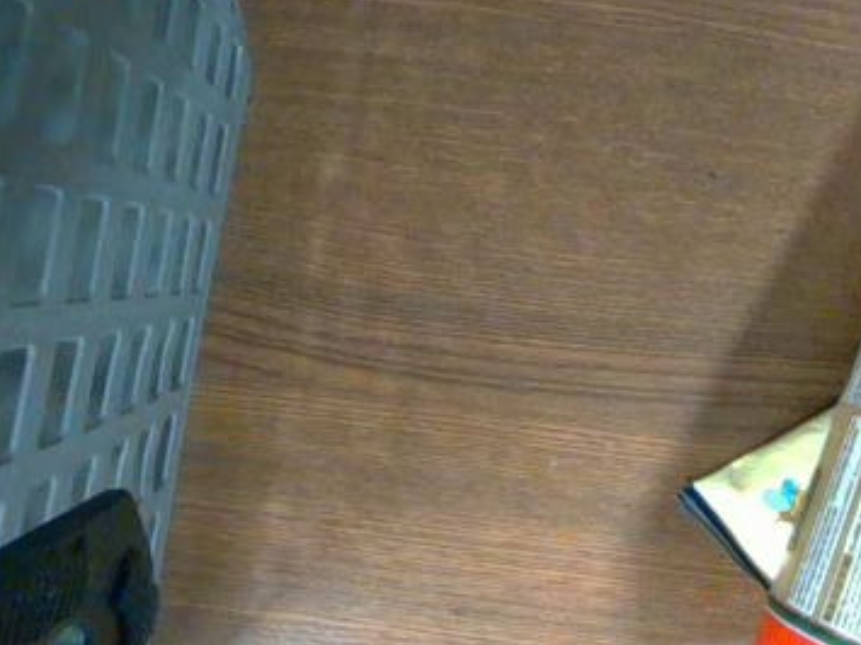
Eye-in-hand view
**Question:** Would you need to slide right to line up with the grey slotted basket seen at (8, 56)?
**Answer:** no

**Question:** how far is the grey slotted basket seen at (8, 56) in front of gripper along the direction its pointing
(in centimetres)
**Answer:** 10.7 centimetres

